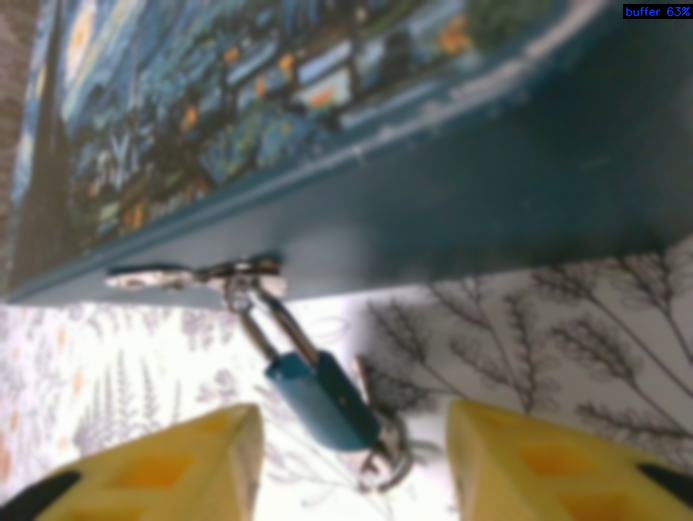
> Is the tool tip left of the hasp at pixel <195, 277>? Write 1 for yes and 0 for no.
0
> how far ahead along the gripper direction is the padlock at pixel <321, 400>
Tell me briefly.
Estimated 0.006 metres.
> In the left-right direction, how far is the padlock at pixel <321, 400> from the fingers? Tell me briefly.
Around 0.008 metres to the left.
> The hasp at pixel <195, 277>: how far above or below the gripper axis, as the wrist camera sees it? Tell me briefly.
0.035 metres up in the tool frame.
